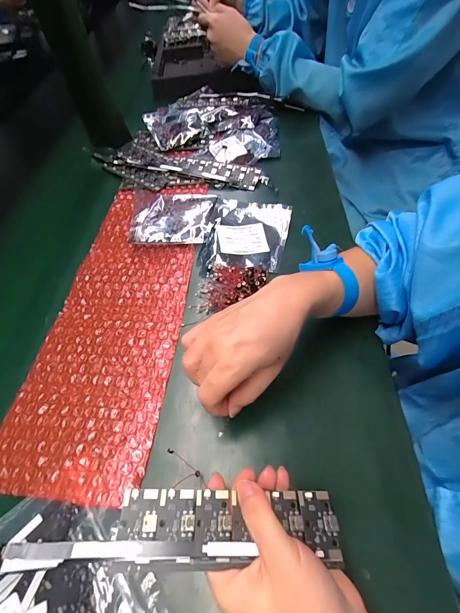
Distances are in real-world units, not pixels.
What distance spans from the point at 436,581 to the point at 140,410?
0.24 m

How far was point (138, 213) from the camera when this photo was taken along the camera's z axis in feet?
1.33

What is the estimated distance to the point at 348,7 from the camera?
0.64 meters

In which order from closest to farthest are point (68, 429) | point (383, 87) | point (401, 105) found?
point (68, 429)
point (383, 87)
point (401, 105)

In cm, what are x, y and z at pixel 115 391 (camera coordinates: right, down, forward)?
(-10.5, 7.9, 28.1)

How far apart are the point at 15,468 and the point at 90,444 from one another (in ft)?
0.20

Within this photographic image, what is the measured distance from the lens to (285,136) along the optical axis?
520 mm

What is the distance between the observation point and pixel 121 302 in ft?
1.12

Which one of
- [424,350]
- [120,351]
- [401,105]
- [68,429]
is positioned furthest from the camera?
[401,105]

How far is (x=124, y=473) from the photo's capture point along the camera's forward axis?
0.24 m

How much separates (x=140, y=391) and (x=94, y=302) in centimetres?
12.6

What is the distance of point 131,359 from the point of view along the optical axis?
29.7cm

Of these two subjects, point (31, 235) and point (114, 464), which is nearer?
point (114, 464)

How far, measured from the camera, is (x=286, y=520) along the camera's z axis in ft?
0.63

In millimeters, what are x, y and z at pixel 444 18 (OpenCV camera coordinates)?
(325, -436, 461)

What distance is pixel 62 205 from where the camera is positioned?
0.51 metres

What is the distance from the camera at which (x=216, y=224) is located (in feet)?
1.26

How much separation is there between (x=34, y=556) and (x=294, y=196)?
432mm

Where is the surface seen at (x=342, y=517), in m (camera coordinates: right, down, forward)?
(0.082, 0.153, 0.221)

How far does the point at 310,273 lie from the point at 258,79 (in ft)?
1.69

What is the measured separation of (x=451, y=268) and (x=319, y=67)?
1.680 ft

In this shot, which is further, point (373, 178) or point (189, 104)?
point (373, 178)
